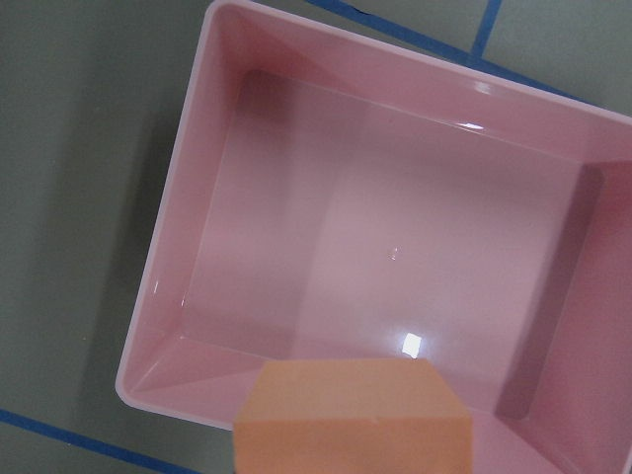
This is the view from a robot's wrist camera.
> So how far is the point at (227,314) from the point at (197,137) (cm)?
15.1 centimetres
> Is the point at (197,137) or the point at (227,314) the nearer one?
the point at (197,137)
> Are the camera and the point at (70,186) separated by more than 50 centimetres?
no
> Judging by depth only, is the point at (434,69) nearer to the viewer than the point at (243,429)?
no
> Estimate the real-world distance between the point at (243,429) and the point at (434,69). Answer in cm.
22.8 centimetres
